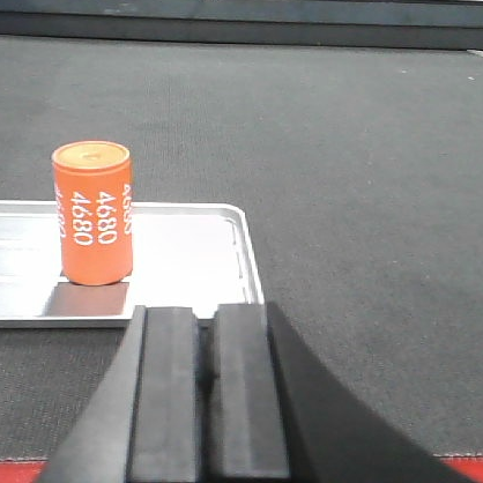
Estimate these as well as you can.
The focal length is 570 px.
4.2 inches: is the orange capacitor wider than that? Yes or no? no
